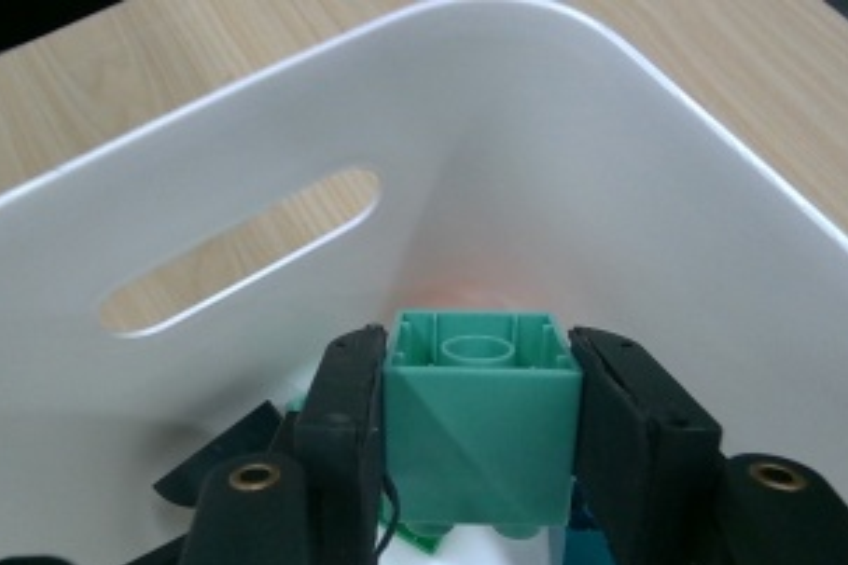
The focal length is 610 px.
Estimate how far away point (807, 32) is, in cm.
32.0
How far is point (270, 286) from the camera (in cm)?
18.3
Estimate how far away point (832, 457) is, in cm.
13.4
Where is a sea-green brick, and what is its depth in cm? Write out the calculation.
Location: (477, 420)
Opposite edges: (476, 522), (487, 313)
Size in pixels = sqrt((487 - 476)**2 + (522 - 313)**2) = 209 px
Actual size ~ 3.3 cm
Distance from the camera = focal length * actual size / size in pixels = 610 * 3.3 / 209 = 9.6 cm
